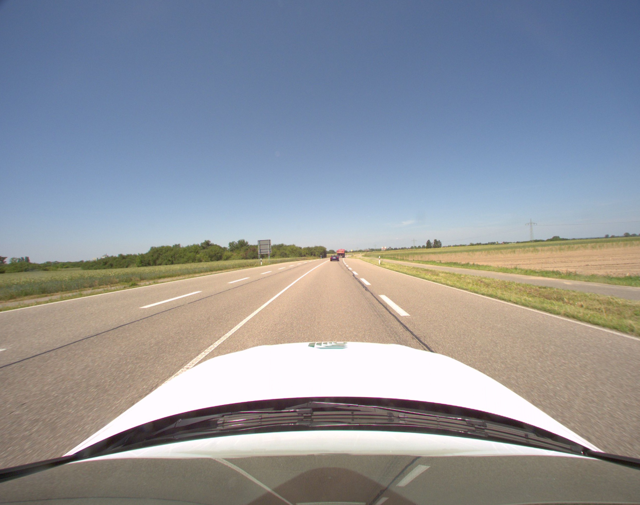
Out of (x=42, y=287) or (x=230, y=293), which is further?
(x=42, y=287)

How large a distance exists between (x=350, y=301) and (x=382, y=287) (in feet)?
11.8

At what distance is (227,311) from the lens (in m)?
6.47

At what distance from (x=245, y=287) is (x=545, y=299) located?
38.3ft

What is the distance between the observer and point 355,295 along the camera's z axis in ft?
28.4

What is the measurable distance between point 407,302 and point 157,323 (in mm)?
6560

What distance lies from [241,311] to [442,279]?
37.3 feet

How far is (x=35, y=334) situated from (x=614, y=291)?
637 inches

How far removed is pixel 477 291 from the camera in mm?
9129

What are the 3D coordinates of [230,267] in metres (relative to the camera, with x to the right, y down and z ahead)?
(-16.68, 2.87, 42.46)

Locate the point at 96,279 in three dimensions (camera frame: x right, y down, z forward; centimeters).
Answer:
(-1936, 240, 2030)

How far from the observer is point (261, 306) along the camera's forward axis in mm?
6978

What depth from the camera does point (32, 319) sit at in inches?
237

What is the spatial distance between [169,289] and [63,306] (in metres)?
3.68

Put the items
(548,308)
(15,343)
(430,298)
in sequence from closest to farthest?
1. (15,343)
2. (548,308)
3. (430,298)

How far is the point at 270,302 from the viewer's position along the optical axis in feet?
25.1

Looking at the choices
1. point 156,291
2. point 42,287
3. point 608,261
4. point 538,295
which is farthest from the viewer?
point 608,261

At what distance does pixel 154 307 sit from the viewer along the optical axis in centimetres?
710

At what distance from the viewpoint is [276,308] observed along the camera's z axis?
670 centimetres

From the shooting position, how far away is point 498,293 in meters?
8.48

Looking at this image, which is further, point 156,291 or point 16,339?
point 156,291

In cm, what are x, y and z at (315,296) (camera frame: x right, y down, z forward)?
(-32, 161, 868)

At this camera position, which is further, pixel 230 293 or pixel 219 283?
pixel 219 283
